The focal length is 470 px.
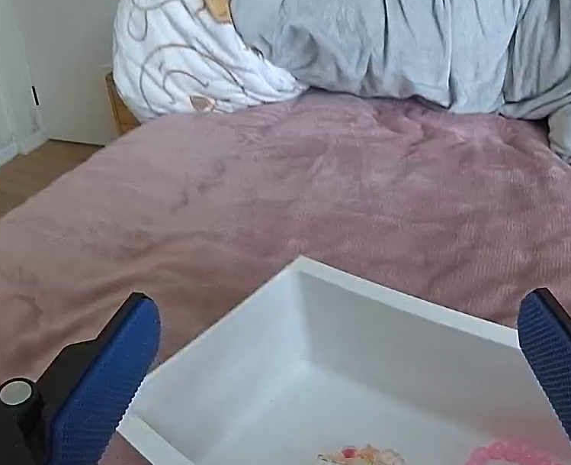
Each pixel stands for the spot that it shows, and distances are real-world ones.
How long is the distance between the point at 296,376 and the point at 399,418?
0.296 feet

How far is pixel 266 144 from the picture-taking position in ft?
2.266

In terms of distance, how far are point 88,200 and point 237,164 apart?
0.692 feet

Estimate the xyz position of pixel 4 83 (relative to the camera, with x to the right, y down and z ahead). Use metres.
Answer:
(-1.478, -0.701, 2.020)

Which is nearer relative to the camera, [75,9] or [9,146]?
[75,9]

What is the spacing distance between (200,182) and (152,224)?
105 mm

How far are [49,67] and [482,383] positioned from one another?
7.675 feet

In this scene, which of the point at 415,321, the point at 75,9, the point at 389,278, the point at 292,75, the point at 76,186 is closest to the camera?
the point at 415,321

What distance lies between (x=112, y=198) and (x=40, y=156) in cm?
191.9

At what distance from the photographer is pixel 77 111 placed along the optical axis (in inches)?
82.06

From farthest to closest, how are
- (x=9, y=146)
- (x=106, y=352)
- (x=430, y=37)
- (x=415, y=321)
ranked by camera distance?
1. (x=9, y=146)
2. (x=430, y=37)
3. (x=415, y=321)
4. (x=106, y=352)

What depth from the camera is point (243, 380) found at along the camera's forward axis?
0.331 meters

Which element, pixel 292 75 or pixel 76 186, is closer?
pixel 76 186

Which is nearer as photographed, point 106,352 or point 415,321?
point 106,352

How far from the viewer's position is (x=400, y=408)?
0.331 m

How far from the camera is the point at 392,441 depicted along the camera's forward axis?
309 mm

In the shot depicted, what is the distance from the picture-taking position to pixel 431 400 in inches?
12.21

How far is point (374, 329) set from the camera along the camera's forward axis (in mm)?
314

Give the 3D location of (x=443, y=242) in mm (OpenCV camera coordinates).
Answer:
(167, 13, 480)

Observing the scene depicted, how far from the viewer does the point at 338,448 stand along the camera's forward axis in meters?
0.311

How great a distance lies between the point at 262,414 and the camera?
13.53 inches

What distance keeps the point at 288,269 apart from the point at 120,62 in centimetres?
63.6

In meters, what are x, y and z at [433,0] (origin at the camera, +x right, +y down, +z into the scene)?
(0.232, -0.365, 0.651)
